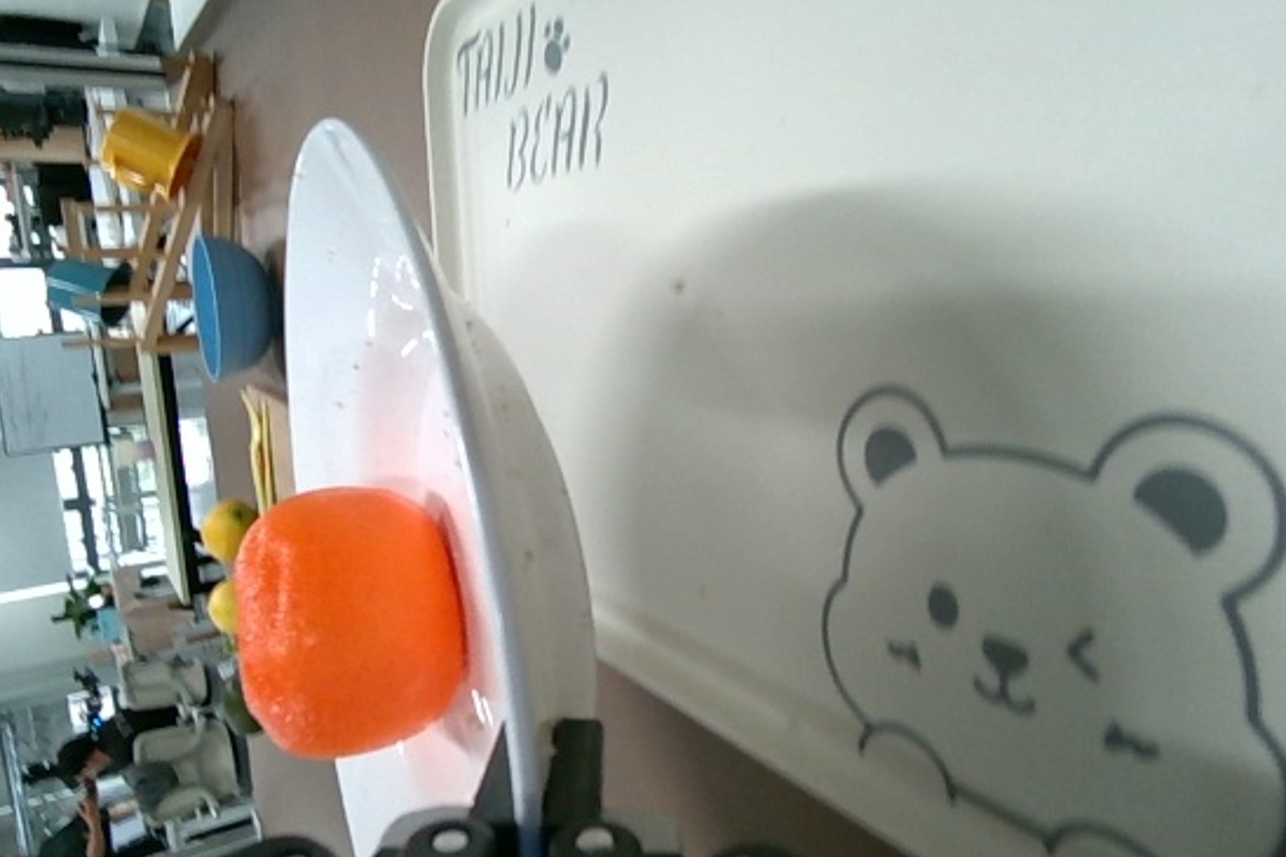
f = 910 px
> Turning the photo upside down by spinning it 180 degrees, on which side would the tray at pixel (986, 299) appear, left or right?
Left
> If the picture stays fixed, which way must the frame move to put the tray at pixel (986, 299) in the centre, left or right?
Right
